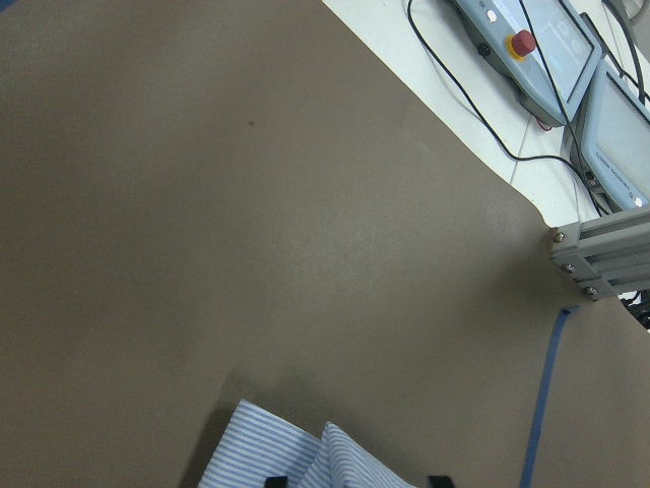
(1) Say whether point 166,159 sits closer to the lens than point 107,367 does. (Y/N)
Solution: N
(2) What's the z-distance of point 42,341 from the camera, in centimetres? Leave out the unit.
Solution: 18.8
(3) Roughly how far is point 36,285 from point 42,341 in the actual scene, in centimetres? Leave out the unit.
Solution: 2.3
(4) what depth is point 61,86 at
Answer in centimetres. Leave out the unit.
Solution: 21.6
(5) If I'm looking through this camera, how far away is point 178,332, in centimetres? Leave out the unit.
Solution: 21.7
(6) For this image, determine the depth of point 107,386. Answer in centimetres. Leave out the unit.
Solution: 19.6
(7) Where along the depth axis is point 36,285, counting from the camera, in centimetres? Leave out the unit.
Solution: 19.2
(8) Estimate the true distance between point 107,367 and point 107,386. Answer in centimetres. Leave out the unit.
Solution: 0.8
